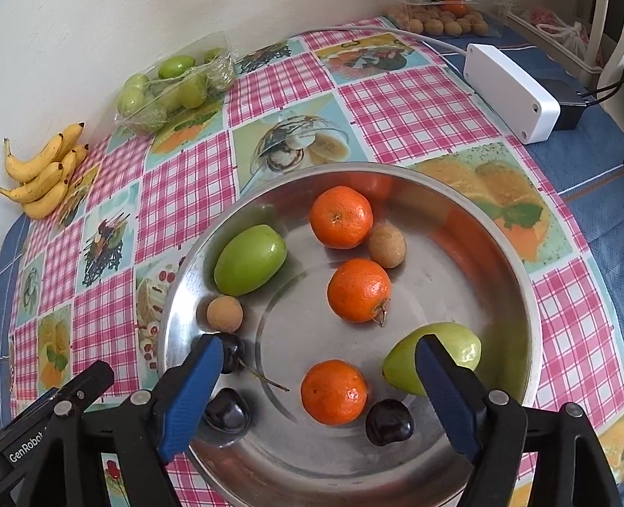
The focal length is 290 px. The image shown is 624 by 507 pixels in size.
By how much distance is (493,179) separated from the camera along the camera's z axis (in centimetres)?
19.5

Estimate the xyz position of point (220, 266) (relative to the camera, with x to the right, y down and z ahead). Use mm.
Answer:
(-62, 9, 192)

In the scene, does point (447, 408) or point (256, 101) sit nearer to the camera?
point (447, 408)

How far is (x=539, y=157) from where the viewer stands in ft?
0.62

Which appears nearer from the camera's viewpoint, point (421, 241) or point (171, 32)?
point (421, 241)

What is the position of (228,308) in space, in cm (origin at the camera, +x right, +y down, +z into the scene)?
(-5.6, 3.6, 18.8)

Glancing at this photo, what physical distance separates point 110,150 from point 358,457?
0.53 meters

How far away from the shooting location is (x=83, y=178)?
15.13 inches

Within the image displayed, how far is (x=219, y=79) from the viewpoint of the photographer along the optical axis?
0.31 m

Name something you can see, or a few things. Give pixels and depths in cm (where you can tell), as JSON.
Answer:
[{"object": "white power strip", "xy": [512, 93], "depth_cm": 18.6}, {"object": "black adapter", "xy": [566, 103]}]

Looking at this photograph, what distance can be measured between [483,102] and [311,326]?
0.27 metres

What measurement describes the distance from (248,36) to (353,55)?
0.617ft

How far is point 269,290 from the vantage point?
20.5 cm

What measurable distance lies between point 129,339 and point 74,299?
0.13 meters

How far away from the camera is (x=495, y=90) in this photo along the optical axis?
0.20m

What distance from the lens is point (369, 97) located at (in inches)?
10.36

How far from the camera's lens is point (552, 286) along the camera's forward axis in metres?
0.15

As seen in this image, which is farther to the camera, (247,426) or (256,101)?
(256,101)
